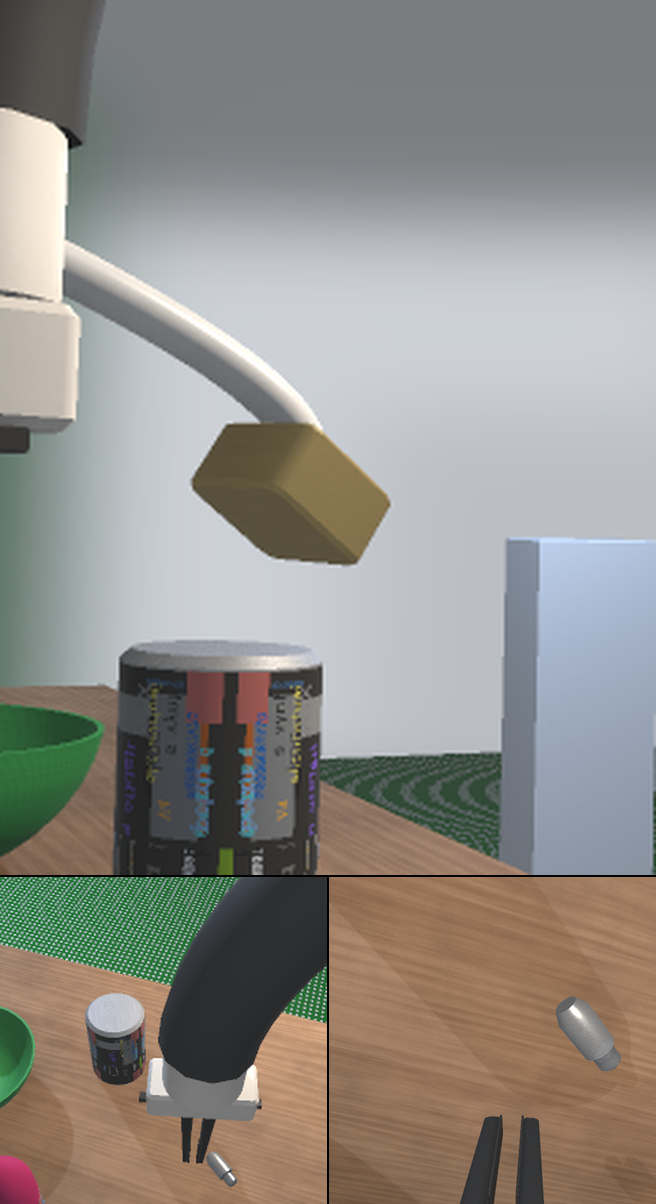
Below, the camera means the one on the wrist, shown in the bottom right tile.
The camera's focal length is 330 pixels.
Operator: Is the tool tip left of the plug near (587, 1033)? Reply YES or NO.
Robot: YES
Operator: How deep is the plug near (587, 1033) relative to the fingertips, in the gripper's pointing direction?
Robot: 1.6 inches in the pointing direction.
